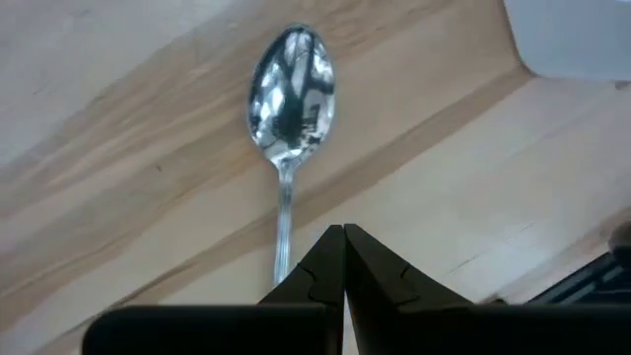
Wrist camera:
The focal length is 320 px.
What would it take, sideways and vertically, for the arm to point at the silver spoon at 291,91? Reply in plain English. -> Needs 21 mm left and 45 mm up to point at the silver spoon at 291,91.
After a 60 mm push forward along its pointing axis, is the end effector still shy of the silver spoon at 291,91? -> No.
